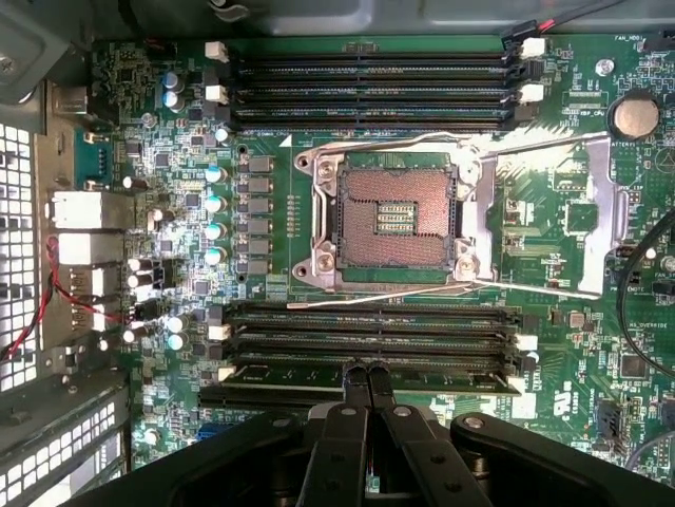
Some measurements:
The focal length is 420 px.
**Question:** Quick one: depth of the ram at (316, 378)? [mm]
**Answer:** 199 millimetres.

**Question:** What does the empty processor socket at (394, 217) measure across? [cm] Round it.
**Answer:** 6 centimetres.

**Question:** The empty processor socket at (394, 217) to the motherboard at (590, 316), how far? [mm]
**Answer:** 109 millimetres.

